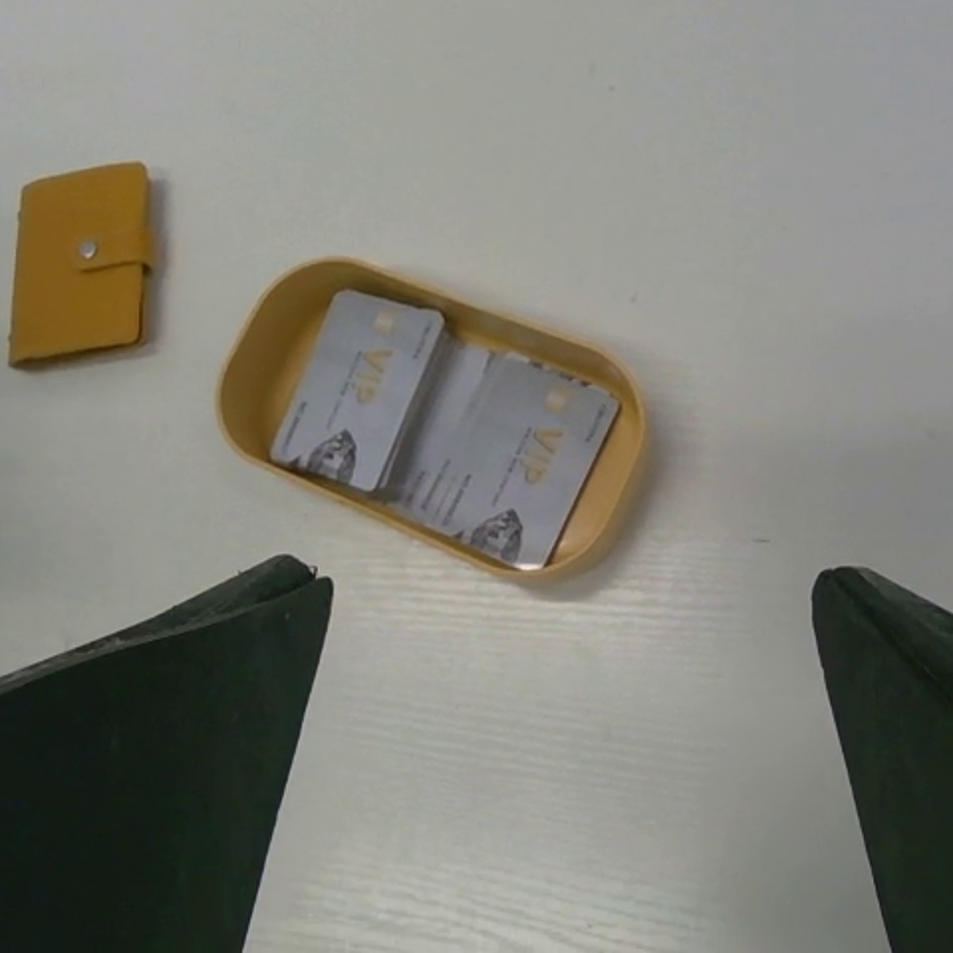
> In a selfie-style mirrored version of this photo, is the card holder seen at column 82, row 247 on the left side?
No.
> Which side should I shove the tan tray seen at column 274, row 346 from, right or left, so it slides out of the frame across the closer side edge?
Right.
> Pushing the card holder seen at column 82, row 247 leftward: does that bring it nearer the image centre?
No.
